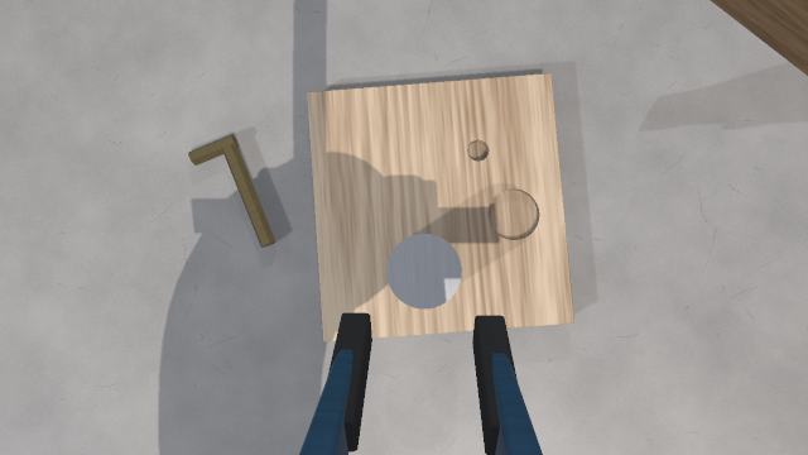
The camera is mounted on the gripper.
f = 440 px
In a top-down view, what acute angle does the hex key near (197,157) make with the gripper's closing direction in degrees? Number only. 67
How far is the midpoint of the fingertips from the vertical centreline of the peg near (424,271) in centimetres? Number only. 1.4
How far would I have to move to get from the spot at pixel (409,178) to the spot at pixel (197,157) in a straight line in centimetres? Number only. 10.6
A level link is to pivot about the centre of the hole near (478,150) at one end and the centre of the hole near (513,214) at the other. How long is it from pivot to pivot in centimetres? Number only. 3.5
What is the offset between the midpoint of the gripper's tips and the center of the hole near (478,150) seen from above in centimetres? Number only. 7.7
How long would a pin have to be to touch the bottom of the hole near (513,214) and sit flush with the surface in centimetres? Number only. 0.3
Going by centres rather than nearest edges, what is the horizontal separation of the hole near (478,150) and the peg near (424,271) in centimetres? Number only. 6.3
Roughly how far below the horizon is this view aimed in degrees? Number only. 87
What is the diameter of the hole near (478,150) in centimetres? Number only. 1.0
